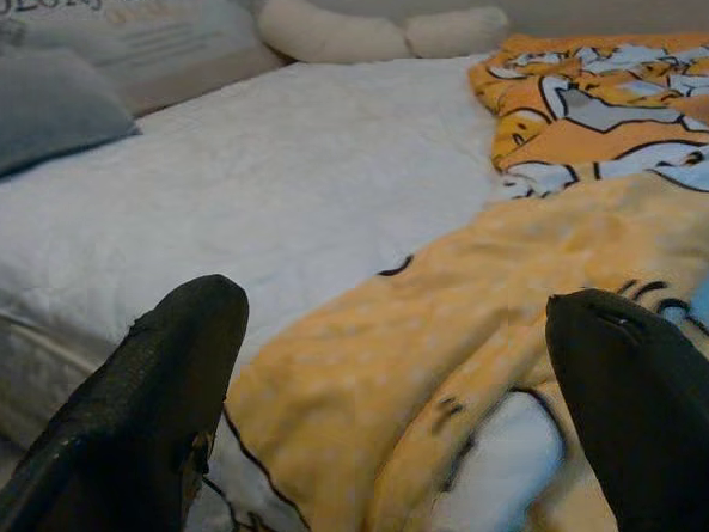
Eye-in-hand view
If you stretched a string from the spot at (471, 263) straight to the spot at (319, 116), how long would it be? 676 mm.
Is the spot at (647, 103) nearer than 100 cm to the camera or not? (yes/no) Yes.
